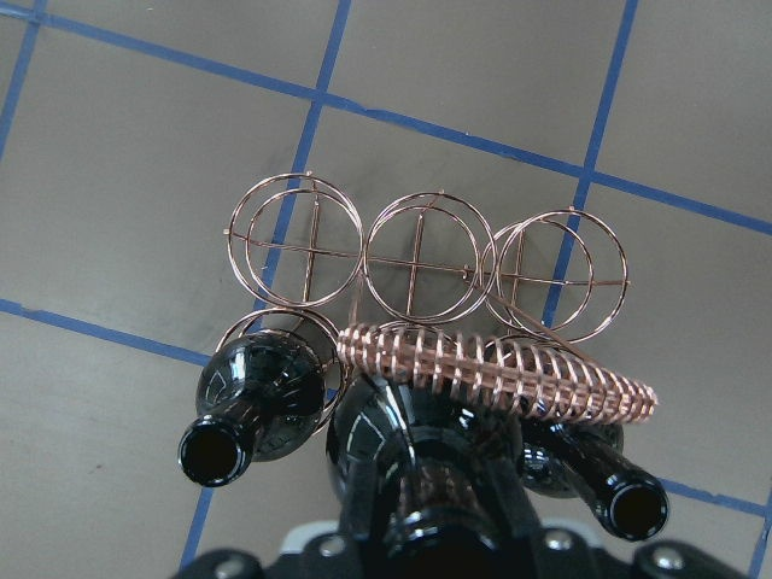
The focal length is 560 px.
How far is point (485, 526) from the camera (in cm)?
11.9
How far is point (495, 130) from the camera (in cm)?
47.5
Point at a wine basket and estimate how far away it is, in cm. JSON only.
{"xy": [507, 368], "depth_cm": 15.5}
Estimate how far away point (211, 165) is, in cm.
46.7
